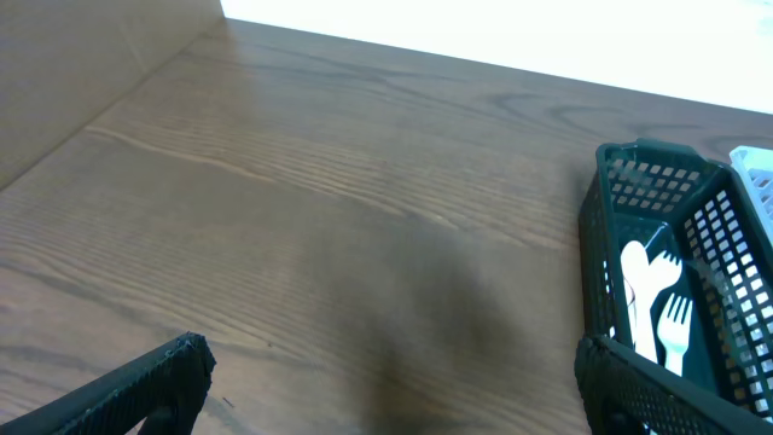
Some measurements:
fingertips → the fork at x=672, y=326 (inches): 14
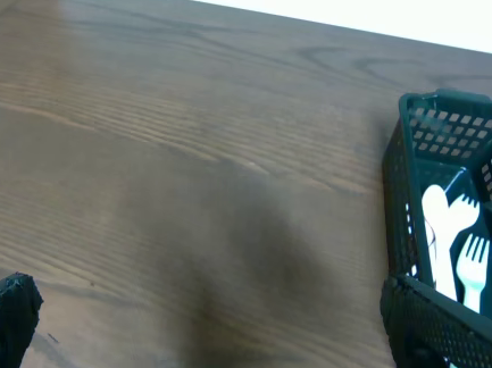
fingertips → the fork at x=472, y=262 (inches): 15
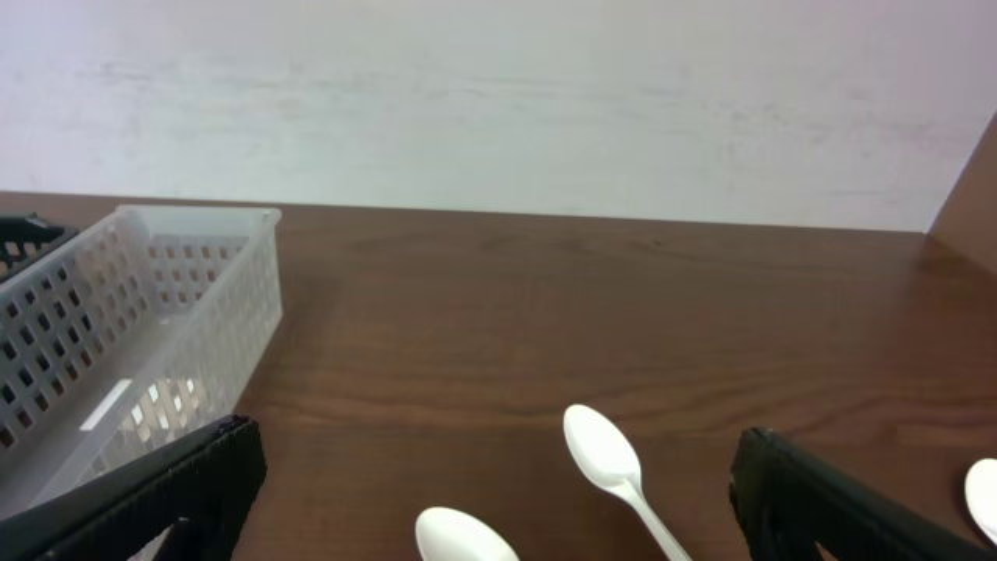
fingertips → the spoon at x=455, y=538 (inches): 7
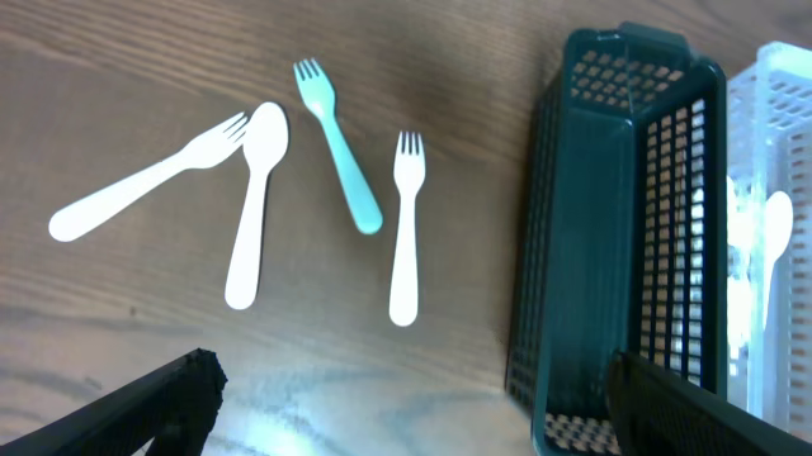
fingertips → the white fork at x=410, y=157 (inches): 10
